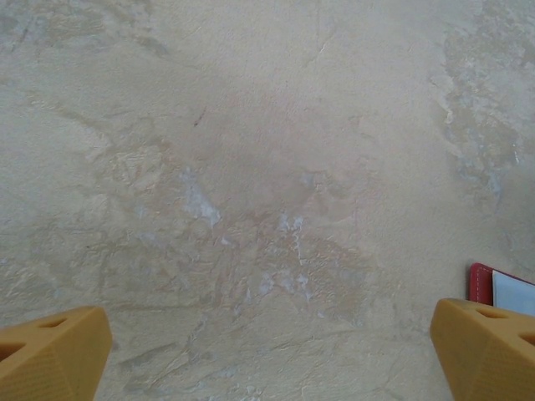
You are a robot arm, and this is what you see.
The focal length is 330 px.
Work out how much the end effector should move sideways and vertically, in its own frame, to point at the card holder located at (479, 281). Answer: Right by 0.138 m; down by 0.068 m.
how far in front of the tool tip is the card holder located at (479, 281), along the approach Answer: 0.096 m.
